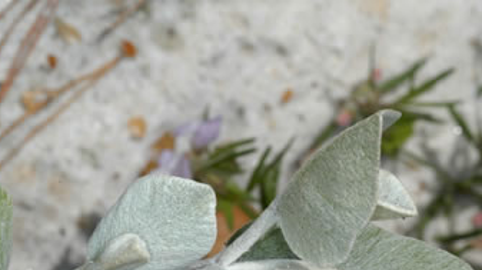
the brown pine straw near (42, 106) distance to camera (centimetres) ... 35.9
